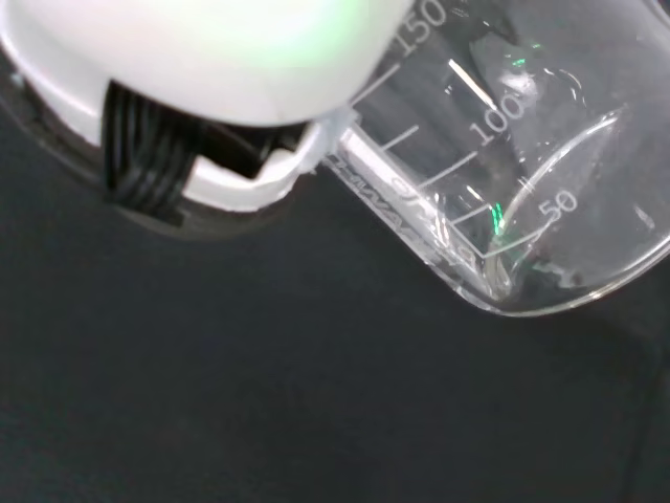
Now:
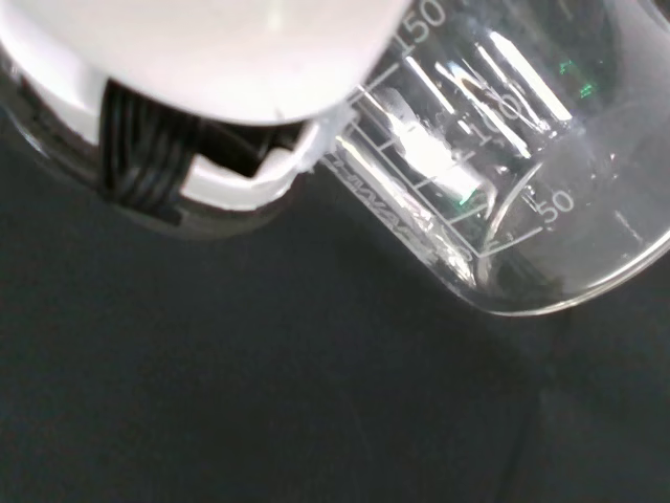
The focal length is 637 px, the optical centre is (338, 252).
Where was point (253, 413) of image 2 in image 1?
[338, 406]
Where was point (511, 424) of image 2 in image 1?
[626, 409]
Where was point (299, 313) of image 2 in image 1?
[376, 304]
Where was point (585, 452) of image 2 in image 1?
out of view
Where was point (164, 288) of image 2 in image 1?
[240, 288]
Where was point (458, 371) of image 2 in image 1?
[557, 354]
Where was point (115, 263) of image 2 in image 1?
[192, 268]
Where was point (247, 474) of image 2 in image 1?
[338, 467]
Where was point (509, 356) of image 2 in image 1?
[615, 336]
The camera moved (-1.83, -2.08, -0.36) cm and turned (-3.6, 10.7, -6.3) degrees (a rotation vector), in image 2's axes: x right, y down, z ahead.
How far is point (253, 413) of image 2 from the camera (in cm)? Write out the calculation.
Match in image 1: (338, 406)
Lens distortion: small
Without the rotation = (338, 406) rotated by (3.6, -10.7, 6.3) degrees = (204, 359)
Disparity in y = 359 - 413 = -54 px
Pixels from centre = 359 - 252 = 107 px
Depth = (focal length * move down - pixels from centre * move ahead) / disparity = (637 * (-2.08) - 107 * (-0.36)) / (-54) = (-1324.96 - (-38.52)) / (-54) = -1286.44 / (-54) = 23.8 cm
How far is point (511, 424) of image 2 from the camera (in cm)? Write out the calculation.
Match in image 1: (626, 409)
Lens distortion: small
Without the rotation = (626, 409) rotated by (3.6, -10.7, 6.3) degrees = (475, 381)
Disparity in y = 381 - 424 = -43 px
Pixels from centre = 381 - 252 = 129 px
Depth = (focal length * move down - pixels from centre * move ahead) / disparity = (637 * (-2.08) - 129 * (-0.36)) / (-43) = (-1324.96 - (-46.44)) / (-43) = -1278.52 / (-43) = 29.7 cm
